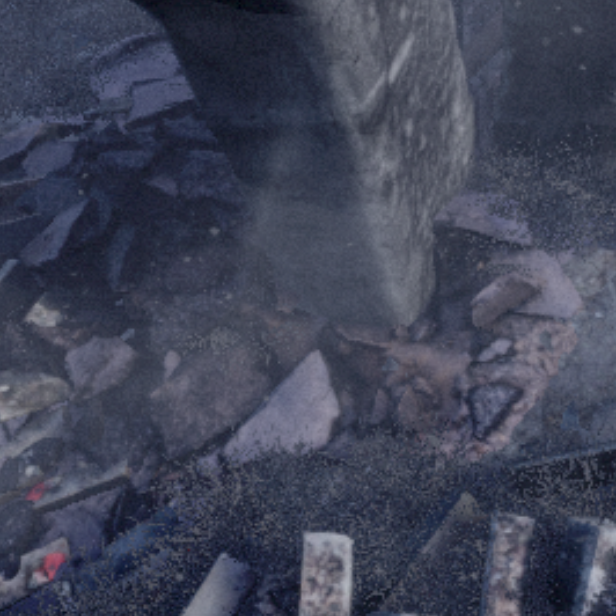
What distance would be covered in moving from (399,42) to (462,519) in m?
2.39

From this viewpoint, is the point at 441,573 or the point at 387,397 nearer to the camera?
the point at 441,573

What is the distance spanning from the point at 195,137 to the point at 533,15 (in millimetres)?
2416

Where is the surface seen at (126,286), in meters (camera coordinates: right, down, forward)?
(-1.08, -0.09, 5.05)

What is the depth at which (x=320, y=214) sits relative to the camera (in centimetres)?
416

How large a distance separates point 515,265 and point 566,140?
953 millimetres

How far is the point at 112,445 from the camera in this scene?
4565 mm

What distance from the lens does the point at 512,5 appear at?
501cm

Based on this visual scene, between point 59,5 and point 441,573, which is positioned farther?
point 59,5

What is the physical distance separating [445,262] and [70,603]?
9.32ft

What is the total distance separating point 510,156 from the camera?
5.13 metres

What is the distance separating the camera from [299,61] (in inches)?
140

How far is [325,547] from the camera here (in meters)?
3.16

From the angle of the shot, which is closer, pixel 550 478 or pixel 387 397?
pixel 550 478

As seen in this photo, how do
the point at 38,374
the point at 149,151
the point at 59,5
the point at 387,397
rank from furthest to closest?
1. the point at 59,5
2. the point at 149,151
3. the point at 38,374
4. the point at 387,397

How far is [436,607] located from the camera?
302cm

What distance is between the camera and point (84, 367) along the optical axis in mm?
5022

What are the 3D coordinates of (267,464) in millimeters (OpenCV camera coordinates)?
(-201, 842, 3963)

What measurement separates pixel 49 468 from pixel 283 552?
1816 mm

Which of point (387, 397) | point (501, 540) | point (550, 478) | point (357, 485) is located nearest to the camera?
point (501, 540)

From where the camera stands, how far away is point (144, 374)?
16.2 feet

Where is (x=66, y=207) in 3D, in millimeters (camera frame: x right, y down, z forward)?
(-1616, -633, 5842)

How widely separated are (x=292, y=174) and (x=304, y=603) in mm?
2139
